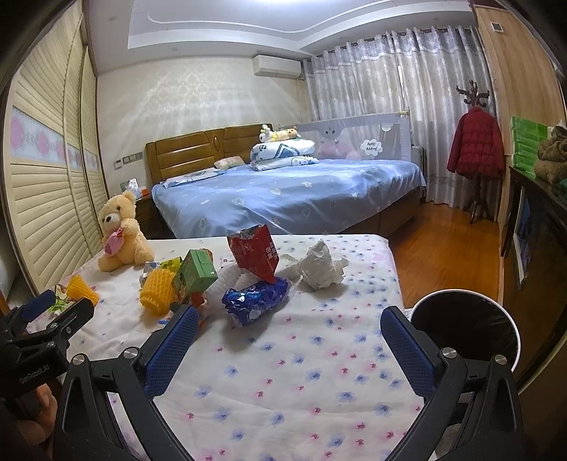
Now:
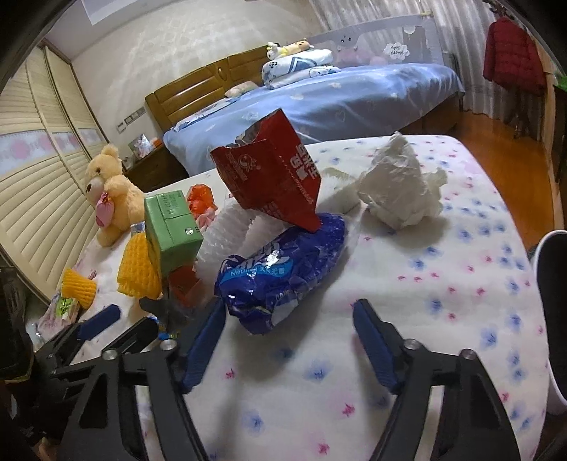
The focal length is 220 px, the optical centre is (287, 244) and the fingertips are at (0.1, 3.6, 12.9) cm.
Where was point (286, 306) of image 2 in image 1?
[256, 311]
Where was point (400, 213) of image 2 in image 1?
[317, 280]
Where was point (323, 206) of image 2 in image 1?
[278, 273]
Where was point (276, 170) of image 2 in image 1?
[259, 252]
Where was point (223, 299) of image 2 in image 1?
[227, 303]
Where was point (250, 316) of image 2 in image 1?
[240, 311]
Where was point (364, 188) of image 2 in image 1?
[301, 267]
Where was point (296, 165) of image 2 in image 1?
[268, 251]
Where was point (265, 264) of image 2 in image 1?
[249, 292]
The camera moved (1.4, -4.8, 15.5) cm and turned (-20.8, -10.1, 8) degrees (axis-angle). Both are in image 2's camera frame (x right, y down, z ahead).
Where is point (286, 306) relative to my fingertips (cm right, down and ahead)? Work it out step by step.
In image 1: (256, 311)
Lens distortion: small
With the camera's turn undone = (256, 311) rotated by (20.8, 10.1, -8) degrees = (299, 230)
Shift in y = 230 - 306 = -76 px
Pixels from centre = 230 - 244 = -14 px
Depth = (focal length * move down - pixels from centre * move ahead) / shift = (220 * (-4.8) - (-14) * 15.5) / (-76) = (-1056 - (-217)) / (-76) = -839 / (-76) = 11.0 cm
Right of the camera = (x - centre x) * depth / focal length = (286 - 287) * 11.0 / 220 = -0.1 cm
Down from the camera = (y - centre y) * depth / focal length = (306 - 244) * 11.0 / 220 = 3.1 cm
From the fingertips = (right, down, depth) - fingertips = (-0.1, 3.1, 11.0) - (0.1, 3.6, 12.9) = (-0.2, -0.5, -1.9) cm
Between the fingers? yes
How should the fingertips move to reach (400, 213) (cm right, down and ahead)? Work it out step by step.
In image 1: (317, 280)
Lens distortion: too large to triangulate
Depth by eye: about 14.8 cm
Right of the camera: about 8.4 cm
Down from the camera: about -2.3 cm
From the fingertips = (right, down, depth) - fingertips = (8.4, -2.3, 14.8) - (0.1, 3.6, 12.9) = (8.3, -5.9, 1.9) cm
Between the fingers? no
